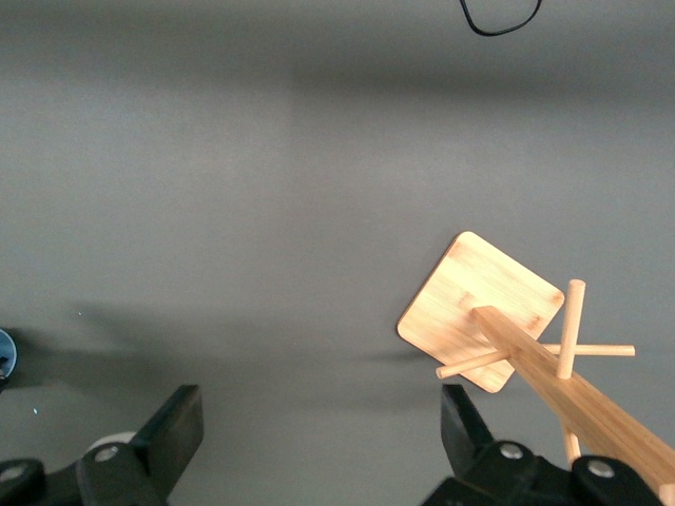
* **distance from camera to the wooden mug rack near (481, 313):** 49.4 cm
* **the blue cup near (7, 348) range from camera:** 54.8 cm
